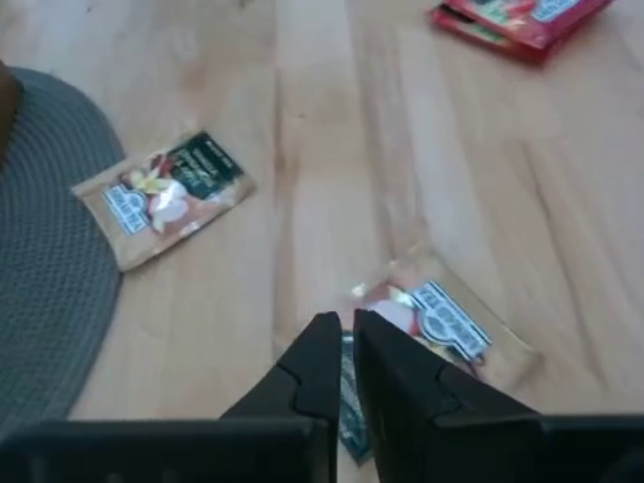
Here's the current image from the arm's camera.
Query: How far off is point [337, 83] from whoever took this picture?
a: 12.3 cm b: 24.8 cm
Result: b
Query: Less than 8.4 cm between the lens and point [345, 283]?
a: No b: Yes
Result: a
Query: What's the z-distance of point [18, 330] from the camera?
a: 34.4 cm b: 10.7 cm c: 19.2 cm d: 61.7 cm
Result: c
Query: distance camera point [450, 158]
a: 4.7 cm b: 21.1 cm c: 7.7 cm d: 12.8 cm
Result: b
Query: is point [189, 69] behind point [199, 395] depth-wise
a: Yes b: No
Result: a
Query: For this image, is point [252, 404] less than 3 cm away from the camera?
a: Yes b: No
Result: b
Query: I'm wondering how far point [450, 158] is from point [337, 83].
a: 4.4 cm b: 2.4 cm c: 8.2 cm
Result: c
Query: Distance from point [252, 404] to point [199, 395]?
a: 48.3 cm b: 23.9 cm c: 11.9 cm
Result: c
